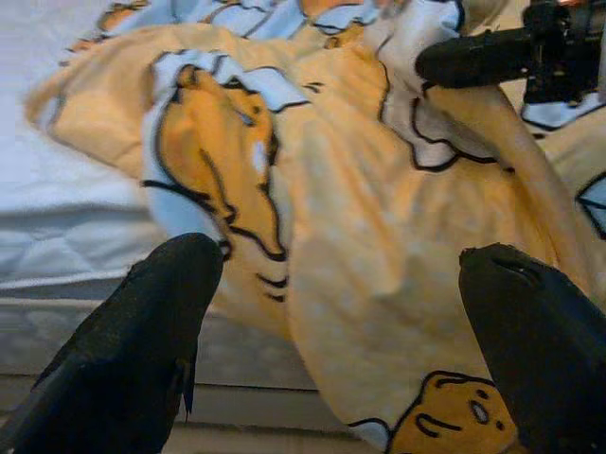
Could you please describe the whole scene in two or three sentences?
A rumpled yellow-orange blanket with cartoon characters and pale blue patches lies over what looks like a bed with a white surface, and part of it hangs over the edge. Two dark gripper fingers reach in from the lower left and lower right, spread apart. Another dark, mechanical-looking object is visible at the upper right.
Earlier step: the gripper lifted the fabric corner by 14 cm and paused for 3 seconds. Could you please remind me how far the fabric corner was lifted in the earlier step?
14 cm
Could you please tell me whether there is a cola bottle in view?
No, there isn't.
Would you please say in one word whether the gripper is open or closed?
Open
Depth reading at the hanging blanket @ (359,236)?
Around 0.281 m.
